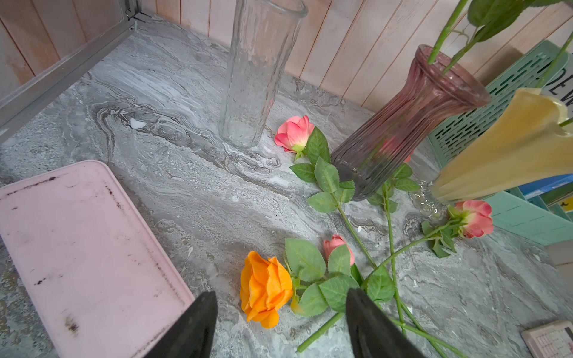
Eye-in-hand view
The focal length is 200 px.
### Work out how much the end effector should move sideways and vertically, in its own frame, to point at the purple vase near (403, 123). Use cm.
right by 15.6 cm, up by 3.6 cm

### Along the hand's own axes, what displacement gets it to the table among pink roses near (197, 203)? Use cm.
left by 11.2 cm, down by 5.5 cm, forward by 16.5 cm

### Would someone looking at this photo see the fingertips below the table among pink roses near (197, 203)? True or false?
true

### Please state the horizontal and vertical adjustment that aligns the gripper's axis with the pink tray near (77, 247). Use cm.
left by 18.4 cm, down by 4.2 cm

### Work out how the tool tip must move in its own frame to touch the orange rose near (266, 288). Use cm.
left by 1.4 cm, down by 8.6 cm, forward by 6.8 cm

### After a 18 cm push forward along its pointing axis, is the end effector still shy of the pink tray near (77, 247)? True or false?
false

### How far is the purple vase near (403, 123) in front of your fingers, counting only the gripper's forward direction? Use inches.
~7.8 in

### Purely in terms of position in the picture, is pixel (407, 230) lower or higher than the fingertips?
higher

